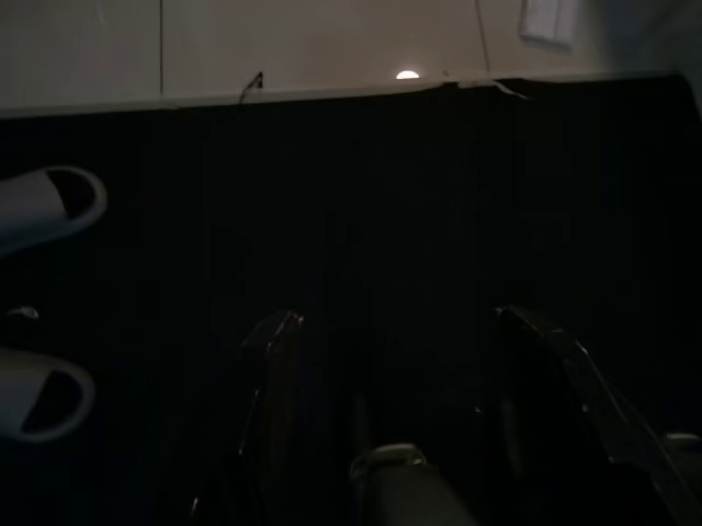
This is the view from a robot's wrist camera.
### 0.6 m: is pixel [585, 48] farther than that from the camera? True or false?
true

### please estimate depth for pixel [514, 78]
0.777 m

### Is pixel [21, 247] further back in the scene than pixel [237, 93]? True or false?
false

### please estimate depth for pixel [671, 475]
0.061 m

